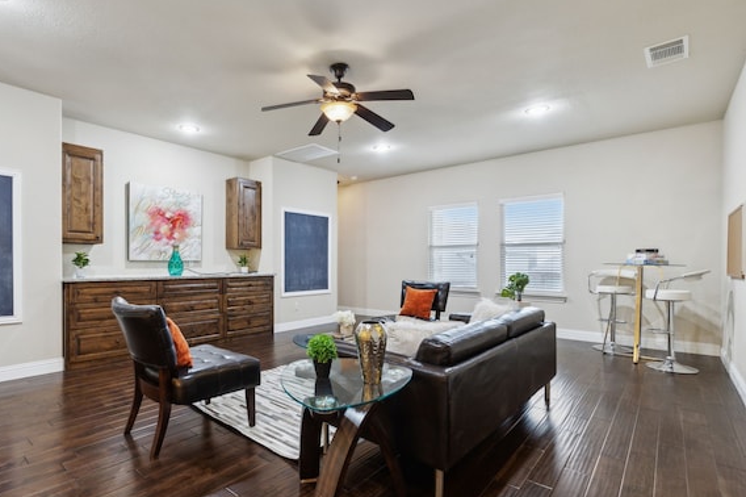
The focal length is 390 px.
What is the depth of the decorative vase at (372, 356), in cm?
183.7
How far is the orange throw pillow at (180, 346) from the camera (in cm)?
248.8
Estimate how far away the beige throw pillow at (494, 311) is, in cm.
315.8
